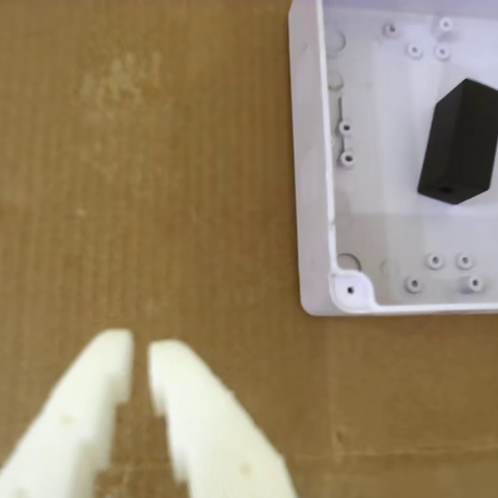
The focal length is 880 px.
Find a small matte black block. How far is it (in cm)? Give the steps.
Location: (459, 160)
Endpoints: (450, 203), (476, 82)
Apparent size = √((476 − 450)² + (203 − 82)²) = 124 px
Real size ≈ 3.4 cm
Depth = focal length × real size ÷ apparent size = 880 × 3.4 ÷ 124 = 24.1 cm
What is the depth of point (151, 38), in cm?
26.4
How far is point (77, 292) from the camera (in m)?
0.225
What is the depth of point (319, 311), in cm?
21.6
